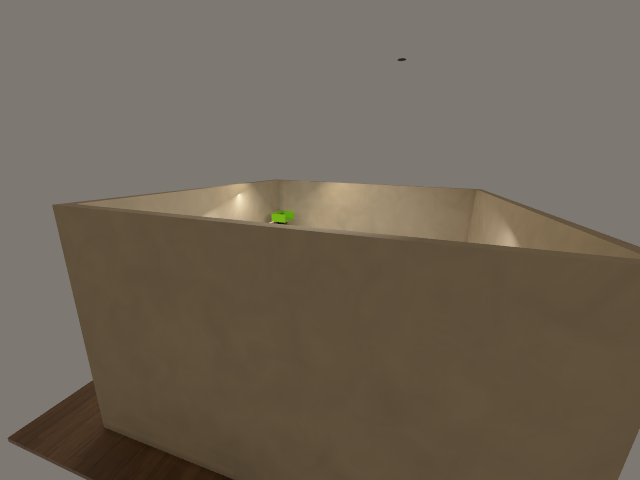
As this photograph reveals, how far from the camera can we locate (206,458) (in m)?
2.592

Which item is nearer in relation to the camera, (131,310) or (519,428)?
(519,428)

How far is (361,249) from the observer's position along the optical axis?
5.351 feet

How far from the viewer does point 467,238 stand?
523.7cm

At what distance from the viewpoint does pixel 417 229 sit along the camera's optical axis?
547.0 cm

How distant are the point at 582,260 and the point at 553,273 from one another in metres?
0.126

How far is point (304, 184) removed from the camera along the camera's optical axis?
5.941 m

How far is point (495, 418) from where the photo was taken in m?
1.642

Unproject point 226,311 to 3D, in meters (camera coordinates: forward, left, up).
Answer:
(2.066, 0.691, -0.528)

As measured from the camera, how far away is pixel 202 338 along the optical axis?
7.261ft

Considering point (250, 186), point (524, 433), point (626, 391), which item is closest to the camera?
point (626, 391)

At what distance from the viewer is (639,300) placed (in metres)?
1.288

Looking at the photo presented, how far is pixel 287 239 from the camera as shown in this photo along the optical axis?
1762mm

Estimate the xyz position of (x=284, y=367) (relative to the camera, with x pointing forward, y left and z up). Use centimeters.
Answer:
(203.2, 25.8, -92.7)

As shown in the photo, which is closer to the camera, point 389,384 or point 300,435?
point 389,384

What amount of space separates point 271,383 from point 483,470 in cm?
148.0

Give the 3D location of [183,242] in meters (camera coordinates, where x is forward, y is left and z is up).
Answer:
(2.026, 0.989, -0.018)

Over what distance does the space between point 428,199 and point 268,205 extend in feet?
10.390

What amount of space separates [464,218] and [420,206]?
80.7 centimetres

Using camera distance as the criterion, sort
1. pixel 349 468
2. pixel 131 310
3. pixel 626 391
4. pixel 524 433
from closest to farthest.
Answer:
pixel 626 391, pixel 524 433, pixel 349 468, pixel 131 310

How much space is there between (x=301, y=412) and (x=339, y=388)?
41.4 centimetres

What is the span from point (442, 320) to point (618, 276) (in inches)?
31.40

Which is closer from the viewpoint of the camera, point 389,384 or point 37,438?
point 389,384
